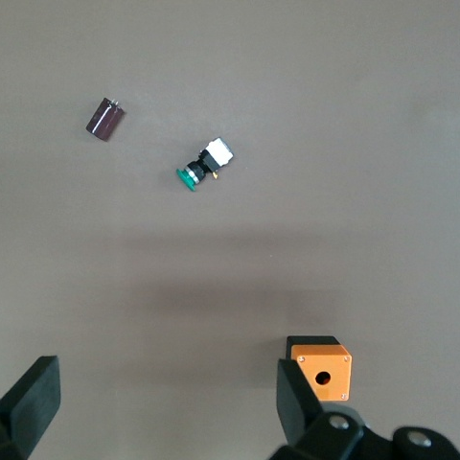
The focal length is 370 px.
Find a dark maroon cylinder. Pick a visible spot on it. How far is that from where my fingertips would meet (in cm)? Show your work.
Where the fingertips would meet: pixel (171, 366), depth ≈ 16.4 cm
Dark maroon cylinder: pixel (107, 117), depth ≈ 50.4 cm
Ahead = object depth − fingertip depth = 50.4 − 16.4 = 34.0 cm
Right of the fingertips ≈ -10.9 cm
Down from the fingertips ≈ -21.5 cm
Total distance = √(ahead² + right² + down²) = √(34.0² + (-10.9)² + (-21.5)²) = 41.7 cm
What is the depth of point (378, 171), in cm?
53.7
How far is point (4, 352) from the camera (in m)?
0.583
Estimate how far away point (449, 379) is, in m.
0.586
